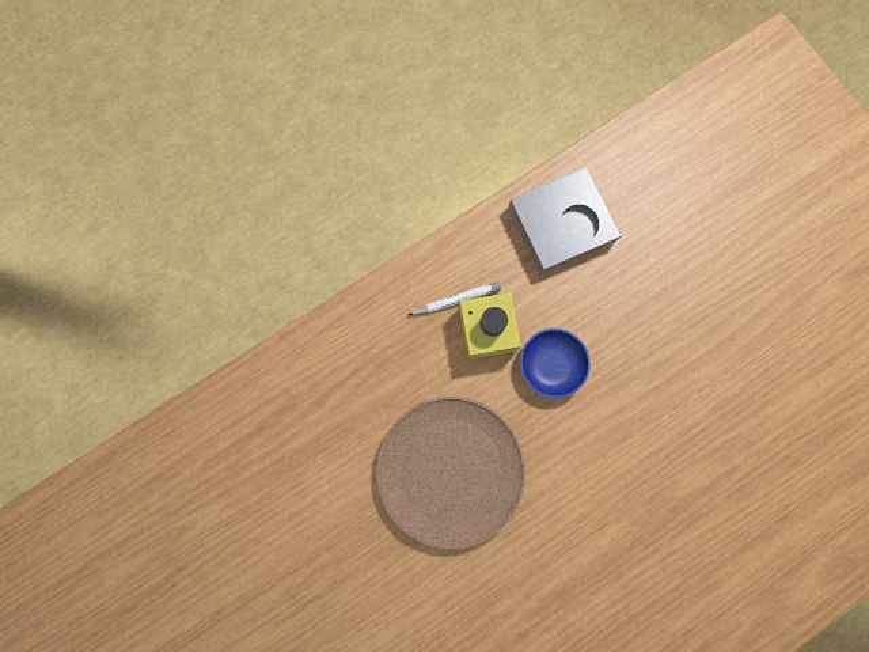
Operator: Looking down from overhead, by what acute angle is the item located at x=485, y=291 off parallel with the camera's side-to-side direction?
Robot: 18°.
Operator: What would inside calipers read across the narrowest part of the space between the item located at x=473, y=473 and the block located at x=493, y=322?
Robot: 5.2 cm.
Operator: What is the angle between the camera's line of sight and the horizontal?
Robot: 81°.
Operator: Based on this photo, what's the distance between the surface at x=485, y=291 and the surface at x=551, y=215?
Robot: 13.4 cm.
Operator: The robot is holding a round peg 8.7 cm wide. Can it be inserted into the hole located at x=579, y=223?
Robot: No.
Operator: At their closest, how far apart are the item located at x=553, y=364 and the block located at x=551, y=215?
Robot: 7.7 cm.
